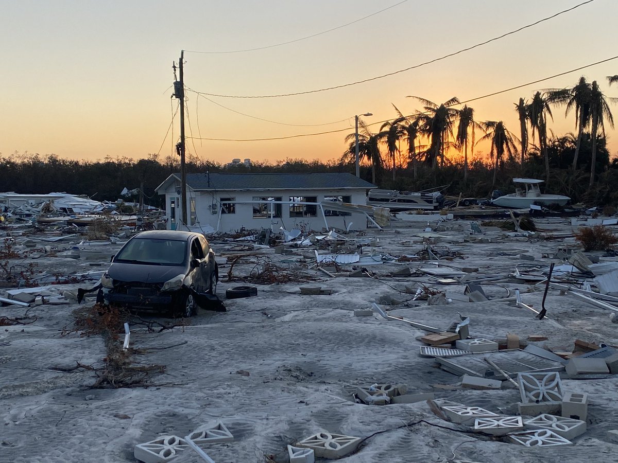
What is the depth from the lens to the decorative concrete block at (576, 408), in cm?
515.2
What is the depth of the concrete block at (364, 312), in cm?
1014.8
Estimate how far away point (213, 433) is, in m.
4.715
